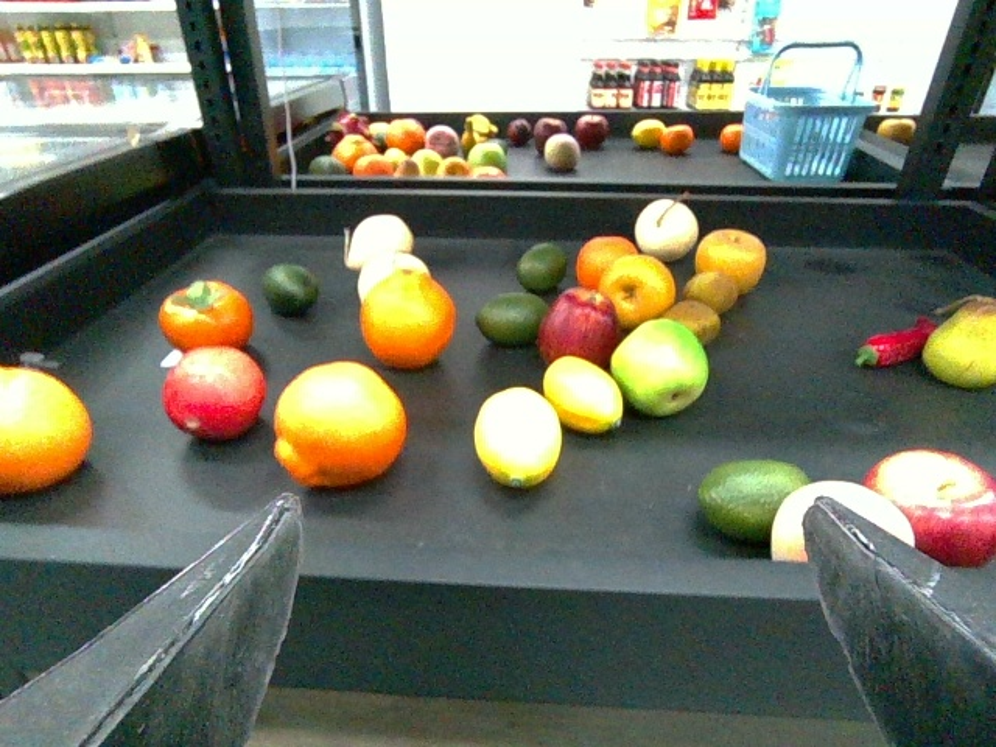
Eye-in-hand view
Question: My hand camera: how far up or down to the red apple located at x=959, y=522 from my aim?
Answer: Down 0.197 metres

Question: how far do the fingers have to go forward to get to the red apple located at x=959, y=522
Answer: About 0.211 metres

Question: Which direction and how far sideways to align the fingertips with the red apple located at x=959, y=522?
Answer: Right 0.278 metres

